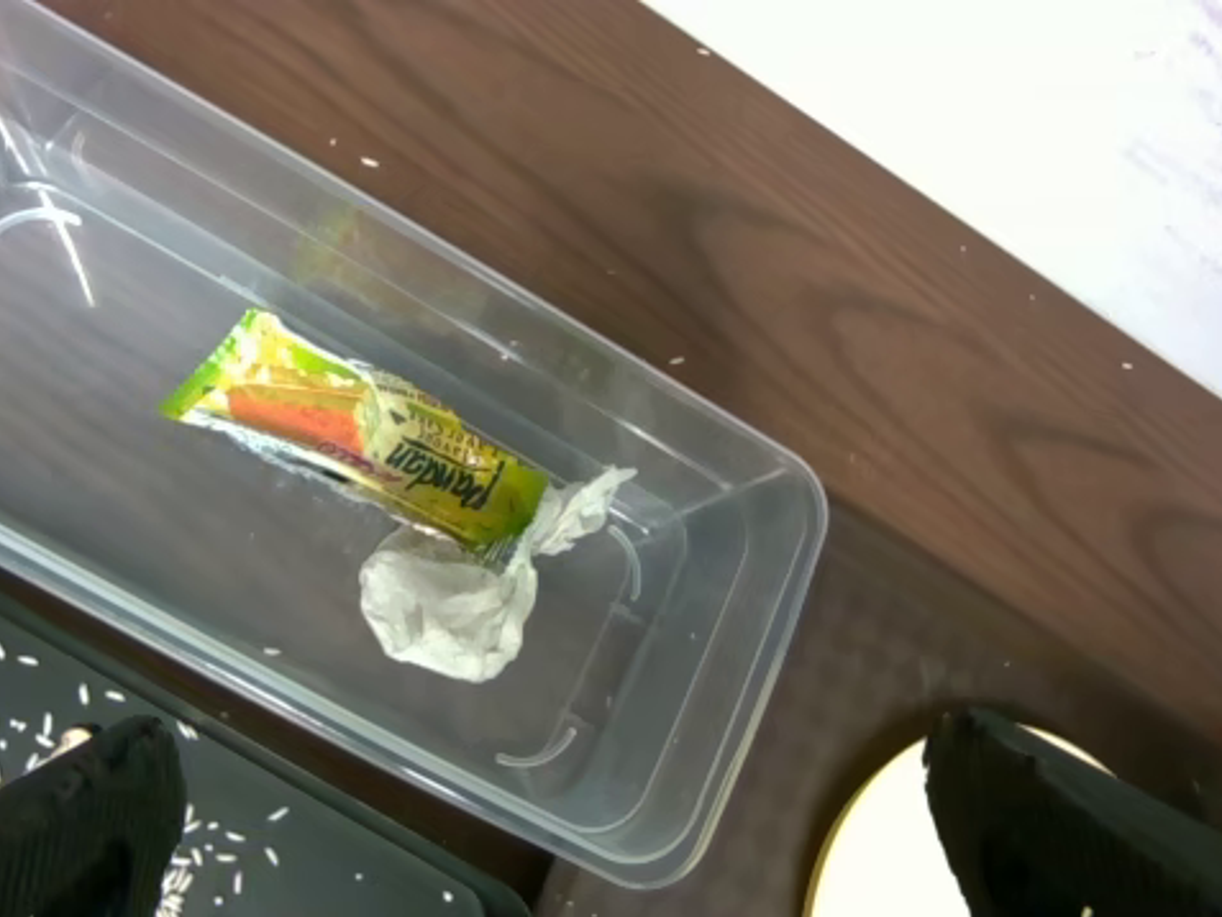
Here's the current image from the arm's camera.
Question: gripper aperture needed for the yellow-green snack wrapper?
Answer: 0.04 meters

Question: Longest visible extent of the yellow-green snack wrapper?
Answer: 0.13 meters

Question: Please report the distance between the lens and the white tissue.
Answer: 0.28 meters

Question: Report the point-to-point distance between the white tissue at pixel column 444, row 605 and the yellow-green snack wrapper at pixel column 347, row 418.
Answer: 0.08 meters

